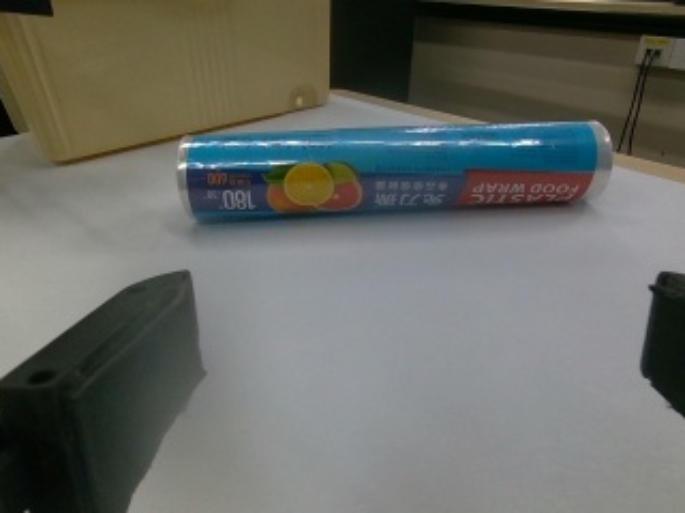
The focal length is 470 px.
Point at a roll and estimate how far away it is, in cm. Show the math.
Pixel: (397, 169)
Edges: (178, 180), (614, 155)
Apparent span = sqrt((614 - 178)^2 + (180 - 155)^2) = 437 px
True span: about 30.1 cm
Distance = focal length * true span / apparent span = 470 * 30.1 / 437 = 32.4 cm
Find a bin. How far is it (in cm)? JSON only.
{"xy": [150, 65], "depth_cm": 43.2}
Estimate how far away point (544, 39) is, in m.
1.425
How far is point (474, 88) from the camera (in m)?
1.640
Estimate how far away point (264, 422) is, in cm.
18.8
